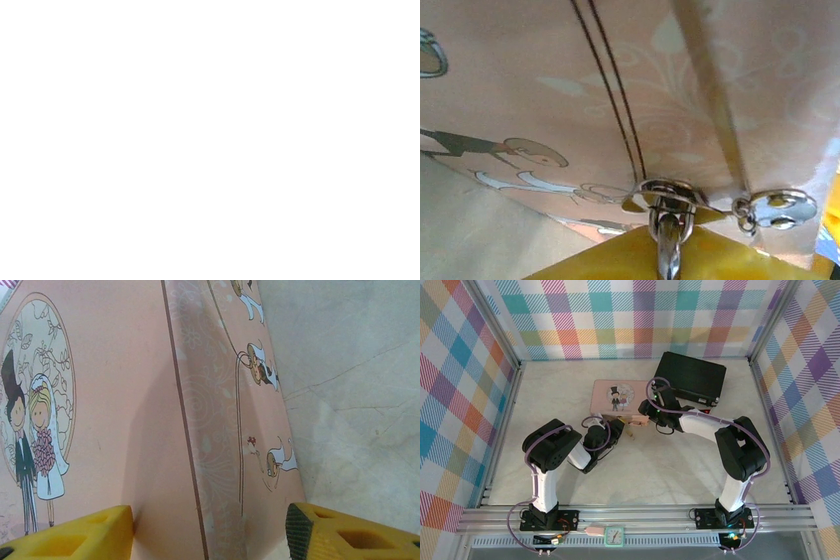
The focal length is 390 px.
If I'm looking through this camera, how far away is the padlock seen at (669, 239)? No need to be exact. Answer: Its depth is about 0.07 metres.
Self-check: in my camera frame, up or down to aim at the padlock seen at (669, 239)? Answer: In the picture, up.
